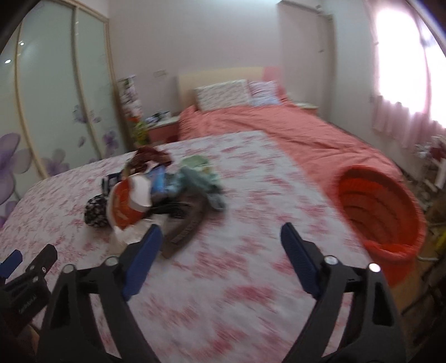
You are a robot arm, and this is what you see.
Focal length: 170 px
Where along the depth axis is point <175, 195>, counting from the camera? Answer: about 29 cm
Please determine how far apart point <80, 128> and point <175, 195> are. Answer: about 159 cm
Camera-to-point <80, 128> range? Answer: about 113 cm
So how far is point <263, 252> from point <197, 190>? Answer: about 14 cm
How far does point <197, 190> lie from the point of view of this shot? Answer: about 28 cm
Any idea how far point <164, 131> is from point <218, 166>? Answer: about 182 cm
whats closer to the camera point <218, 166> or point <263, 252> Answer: point <263, 252>
